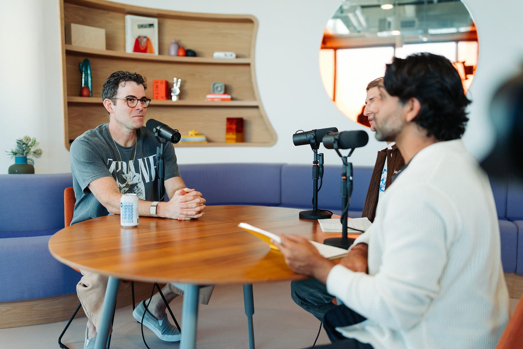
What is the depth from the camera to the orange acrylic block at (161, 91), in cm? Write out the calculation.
Edges: (161, 79), (161, 100)
True size parallel to the image plane: about 20.2 cm
Size in pixels = 100 - 79 = 21 px
Focal length: about 430 px
Depth = focal length * true size / size in pixels = 430 * 20.2 / 21 = 413.6 cm
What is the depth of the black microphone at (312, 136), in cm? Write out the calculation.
Edges: (292, 137), (338, 131)
True size parallel to the image plane: about 20.2 cm
Size in pixels = sqrt((338 - 292)^2 + (137 - 131)^2) = 46 px
Depth = focal length * true size / size in pixels = 430 * 20.2 / 46 = 188.8 cm
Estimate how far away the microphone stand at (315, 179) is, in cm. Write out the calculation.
Edges: (322, 153), (308, 219)
True size parallel to the image plane: about 30.7 cm
Size in pixels = sqrt((322 - 308)^2 + (219 - 153)^2) = 67 px
Depth = focal length * true size / size in pixels = 430 * 30.7 / 67 = 197.0 cm
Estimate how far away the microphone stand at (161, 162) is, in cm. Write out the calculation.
Edges: (158, 132), (159, 201)
True size parallel to the image plane: about 32.3 cm
Size in pixels = sqrt((159 - 158)^2 + (201 - 132)^2) = 69 px
Depth = focal length * true size / size in pixels = 430 * 32.3 / 69 = 201.3 cm
